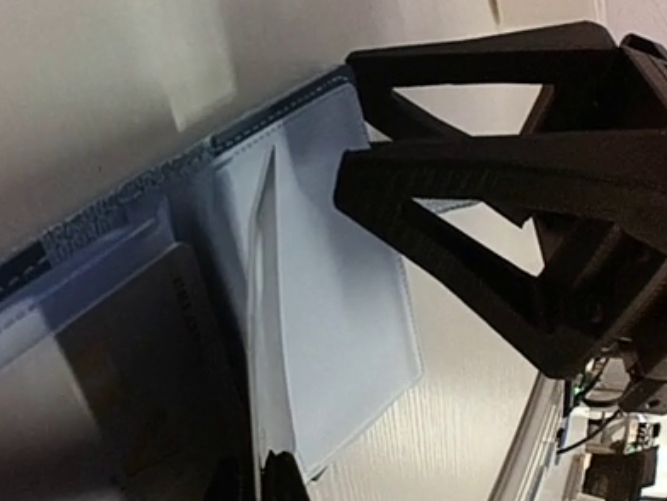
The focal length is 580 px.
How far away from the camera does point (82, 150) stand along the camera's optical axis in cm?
9.1

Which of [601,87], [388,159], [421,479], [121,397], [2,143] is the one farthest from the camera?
[421,479]

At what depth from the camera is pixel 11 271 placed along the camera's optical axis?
0.080 m

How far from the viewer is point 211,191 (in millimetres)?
114

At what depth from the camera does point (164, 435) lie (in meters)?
0.109

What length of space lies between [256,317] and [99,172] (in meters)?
0.043

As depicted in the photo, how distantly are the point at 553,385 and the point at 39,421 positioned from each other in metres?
0.499

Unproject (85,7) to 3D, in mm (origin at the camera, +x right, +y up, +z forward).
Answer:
(-43, 42, 88)

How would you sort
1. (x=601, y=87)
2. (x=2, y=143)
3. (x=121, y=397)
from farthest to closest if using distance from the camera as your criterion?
(x=601, y=87)
(x=121, y=397)
(x=2, y=143)

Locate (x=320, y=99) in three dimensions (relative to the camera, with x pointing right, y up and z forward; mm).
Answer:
(-3, 37, 140)

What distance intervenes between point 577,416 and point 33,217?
73.5cm

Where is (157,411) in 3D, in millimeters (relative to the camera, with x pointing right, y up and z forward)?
(-33, -32, 107)

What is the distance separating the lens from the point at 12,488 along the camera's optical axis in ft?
0.265

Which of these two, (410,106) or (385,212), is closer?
(385,212)

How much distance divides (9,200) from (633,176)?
0.112m

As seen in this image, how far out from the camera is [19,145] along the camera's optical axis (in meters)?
0.080

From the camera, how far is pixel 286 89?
141 mm

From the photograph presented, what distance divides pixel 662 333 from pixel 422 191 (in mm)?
67

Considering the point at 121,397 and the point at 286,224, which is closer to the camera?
the point at 121,397

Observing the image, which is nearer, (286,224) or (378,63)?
(286,224)

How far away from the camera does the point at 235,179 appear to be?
118mm

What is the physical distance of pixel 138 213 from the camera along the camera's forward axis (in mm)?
101

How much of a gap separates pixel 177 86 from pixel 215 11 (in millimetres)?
21
